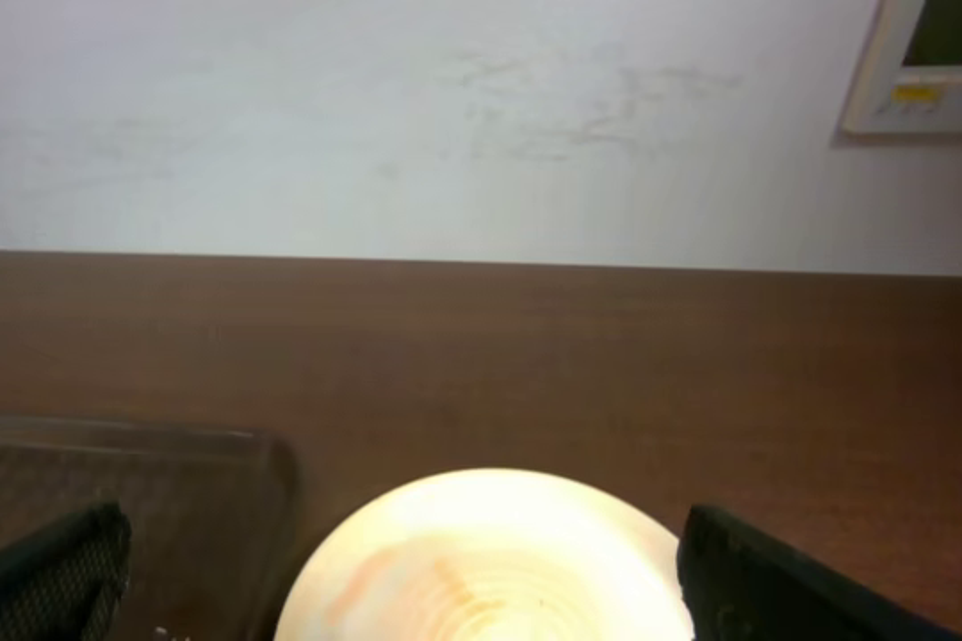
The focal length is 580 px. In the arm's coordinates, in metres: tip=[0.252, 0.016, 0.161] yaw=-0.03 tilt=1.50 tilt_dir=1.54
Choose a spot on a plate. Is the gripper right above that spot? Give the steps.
Plate: pixel (487, 561)
Spot straight below the gripper: below the image
Error right in the image ≈ 0.038 m
Error up in the image ≈ 0.124 m
Image right, in the arm's axes = (cos(yaw), sin(yaw)) = (cos(-0.03), sin(-0.03)) = (1.000, -0.030)
Image up, in the arm's axes = (-sin(yaw), cos(yaw)) = (0.030, 1.000)
Move = error right * image right + error up * image up = 0.038 * (1.000, -0.030) + 0.124 * (0.030, 1.000) = (0.042, 0.123) m
New position = tip + move = (0.252, 0.016) + (0.042, 0.123) = (0.294, 0.139) m
Distance to move = sqrt(0.042^2 + 0.123^2) = 0.130 m
Lined up (within 0.02 m)? 0.130 >= 0.02, so no
